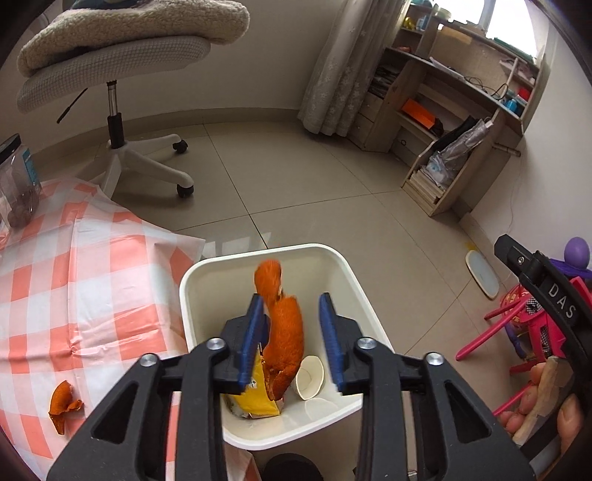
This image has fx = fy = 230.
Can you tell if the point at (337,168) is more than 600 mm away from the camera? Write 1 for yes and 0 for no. 1
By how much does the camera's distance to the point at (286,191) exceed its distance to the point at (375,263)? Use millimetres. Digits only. 123
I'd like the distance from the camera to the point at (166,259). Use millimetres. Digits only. 290
